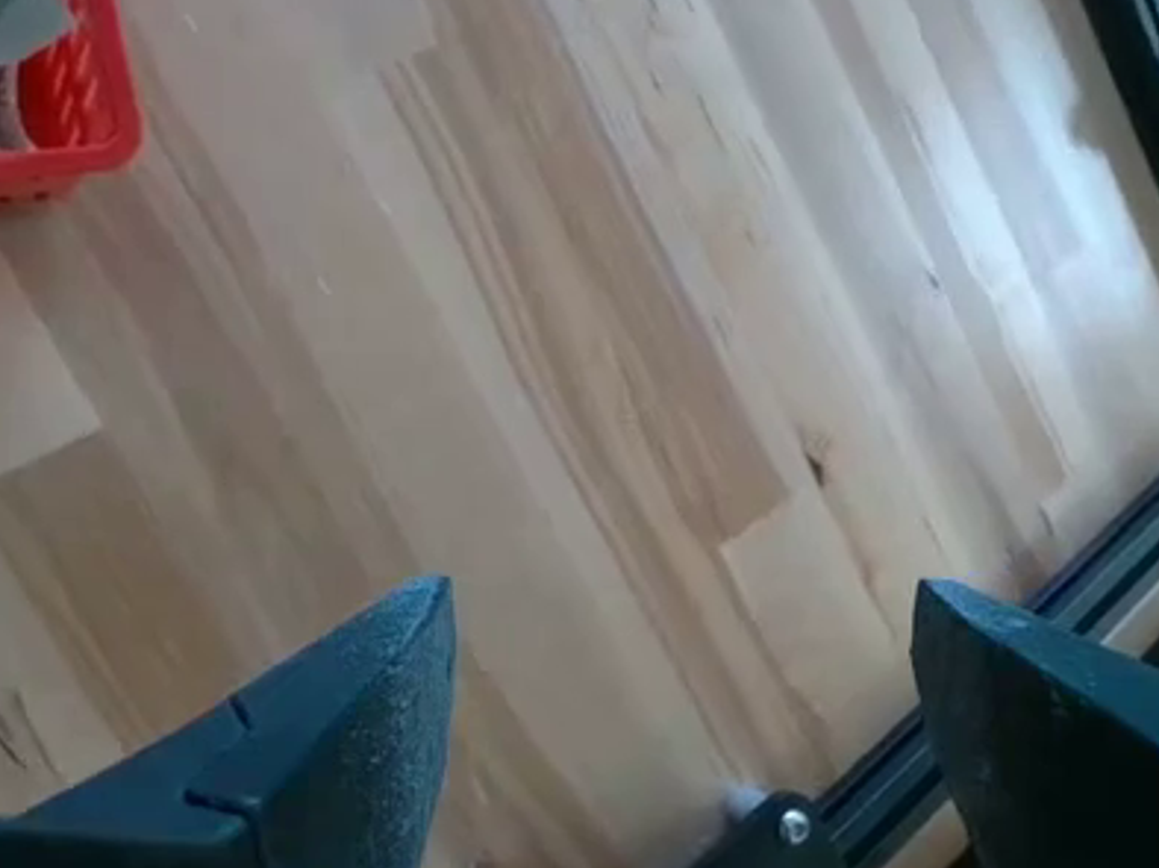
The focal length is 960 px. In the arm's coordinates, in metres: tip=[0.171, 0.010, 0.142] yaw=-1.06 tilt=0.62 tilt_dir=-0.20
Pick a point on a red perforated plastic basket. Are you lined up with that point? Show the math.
Red perforated plastic basket: pixel (72, 80)
Where the gripper would land if lowered straight down: (392, 571)
Error right in the image ≈ -0.078 m
Error up in the image ≈ 0.104 m
Image right, in the arm's axes = (cos(yaw), sin(yaw)) = (cos(-1.06), sin(-1.06)) = (0.489, -0.872)
Image up, in the arm's axes = (-sin(yaw), cos(yaw)) = (0.872, 0.489)
Move = error right · image right + error up · image up = -0.078 · (0.489, -0.872) + 0.104 · (0.872, 0.489) = (0.053, 0.119) m
Target = tip + move = (0.171, 0.010) + (0.053, 0.119) = (0.224, 0.129) m
Distance to move = √(0.053² + 0.119²) = 0.130 m
Lined up (within 0.02 m)? 0.130 ≥ 0.02, so no
